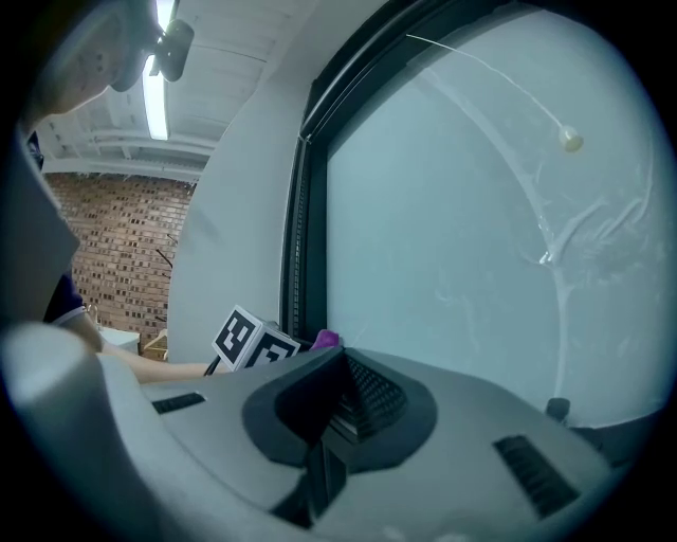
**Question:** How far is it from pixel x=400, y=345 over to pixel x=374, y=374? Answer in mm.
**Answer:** 171

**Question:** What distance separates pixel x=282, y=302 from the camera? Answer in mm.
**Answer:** 374

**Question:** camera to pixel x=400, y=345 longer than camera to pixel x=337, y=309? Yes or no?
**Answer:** no

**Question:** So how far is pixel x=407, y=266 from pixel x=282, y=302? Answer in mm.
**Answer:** 294

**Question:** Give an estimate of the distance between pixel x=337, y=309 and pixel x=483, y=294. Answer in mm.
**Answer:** 272

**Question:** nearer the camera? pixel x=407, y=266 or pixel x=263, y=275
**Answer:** pixel x=407, y=266

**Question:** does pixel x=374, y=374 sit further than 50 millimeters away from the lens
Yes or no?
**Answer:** yes

